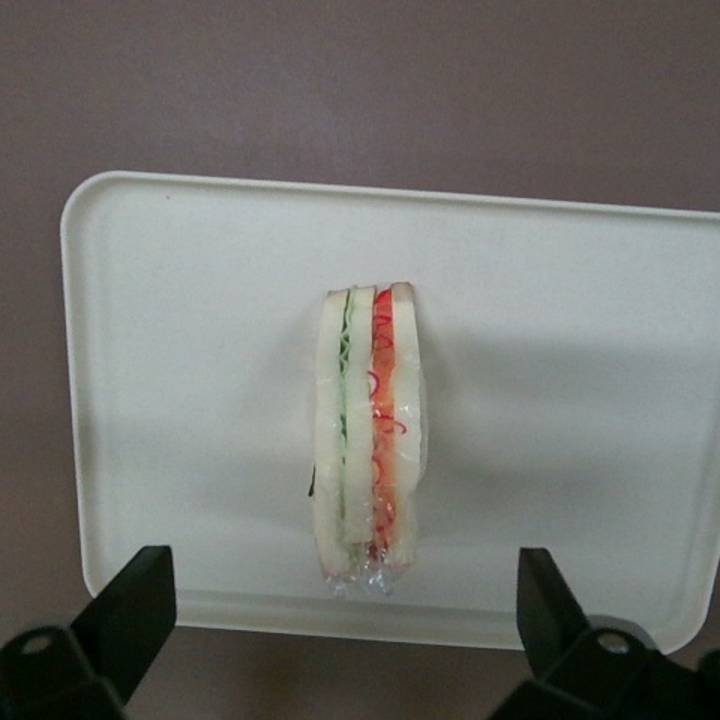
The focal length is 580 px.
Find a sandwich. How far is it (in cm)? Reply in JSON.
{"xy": [368, 441], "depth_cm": 26.0}
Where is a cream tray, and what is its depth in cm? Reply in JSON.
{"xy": [182, 345], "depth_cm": 32.3}
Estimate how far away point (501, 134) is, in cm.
29.6
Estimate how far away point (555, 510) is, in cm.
34.1
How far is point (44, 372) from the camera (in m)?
0.331
